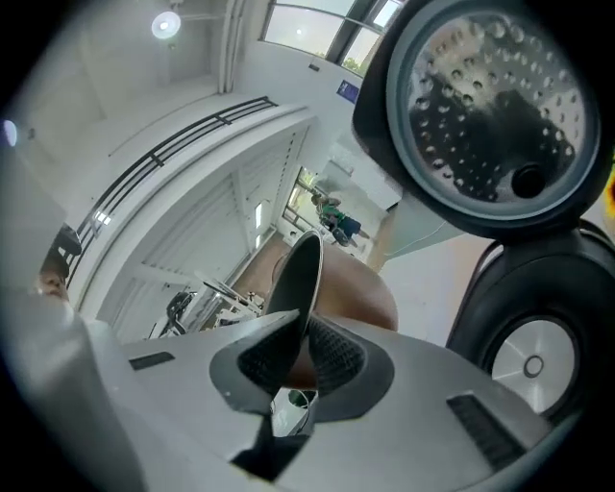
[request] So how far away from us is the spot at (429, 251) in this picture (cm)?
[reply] roughly 49.3 cm
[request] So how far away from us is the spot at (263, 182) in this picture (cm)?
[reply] roughly 285.2 cm
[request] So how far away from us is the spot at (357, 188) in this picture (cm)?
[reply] roughly 295.0 cm
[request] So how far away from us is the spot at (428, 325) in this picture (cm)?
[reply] roughly 31.4 cm
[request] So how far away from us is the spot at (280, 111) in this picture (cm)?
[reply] roughly 193.3 cm
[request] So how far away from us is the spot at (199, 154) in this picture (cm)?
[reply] roughly 135.4 cm
